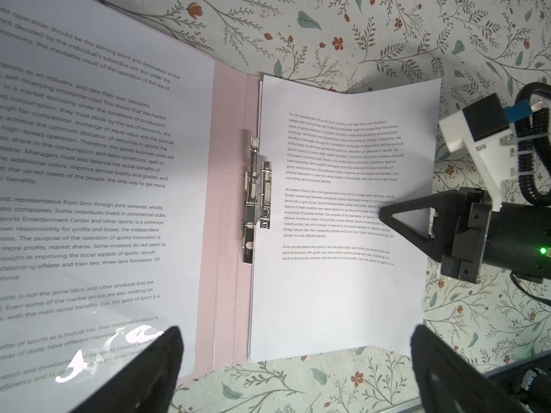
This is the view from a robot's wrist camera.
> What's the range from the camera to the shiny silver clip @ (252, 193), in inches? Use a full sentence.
Relative to the camera, the shiny silver clip @ (252, 193) sits at a depth of 10.4 inches.
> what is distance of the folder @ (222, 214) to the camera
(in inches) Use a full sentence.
From the viewpoint of this photo, the folder @ (222, 214) is 10.3 inches away.
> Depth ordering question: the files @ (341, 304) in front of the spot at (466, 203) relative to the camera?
No.
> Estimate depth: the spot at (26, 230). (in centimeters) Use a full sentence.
Looking through the camera, the spot at (26, 230) is about 18.1 centimeters away.
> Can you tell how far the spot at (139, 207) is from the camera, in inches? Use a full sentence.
The range from the camera to the spot at (139, 207) is 8.5 inches.
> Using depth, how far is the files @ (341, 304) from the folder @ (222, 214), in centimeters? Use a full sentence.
Measured in 3D, the distance from the files @ (341, 304) to the folder @ (222, 214) is 18.1 centimeters.
